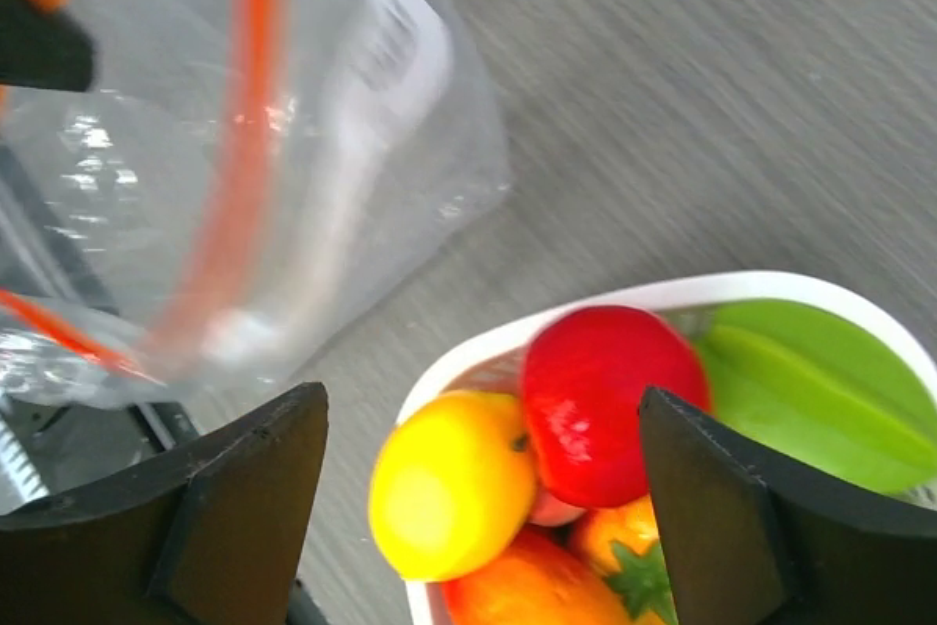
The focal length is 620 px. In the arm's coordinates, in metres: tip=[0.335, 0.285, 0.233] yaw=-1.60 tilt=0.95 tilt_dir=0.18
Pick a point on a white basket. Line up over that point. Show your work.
White basket: pixel (803, 290)
Spot straight below the gripper: (542, 386)
Offset right in the image ~ 0.097 m
Offset up in the image ~ 0.038 m
Image right, in the arm's axes = (cos(yaw), sin(yaw)) = (cos(-1.60), sin(-1.60)) = (-0.029, -1.000)
Image up, in the arm's axes = (-sin(yaw), cos(yaw)) = (1.000, -0.029)
Move = offset right * image right + offset up * image up = 0.097 * (-0.029, -1.000) + 0.038 * (1.000, -0.029) = (0.035, -0.098) m
New position = tip + move = (0.335, 0.285) + (0.035, -0.098) = (0.370, 0.187) m
Distance to move = sqrt(0.035**2 + (-0.098)**2) = 0.104 m
Lined up before moving (within 0.02 m)? 0.104 >= 0.02, so no
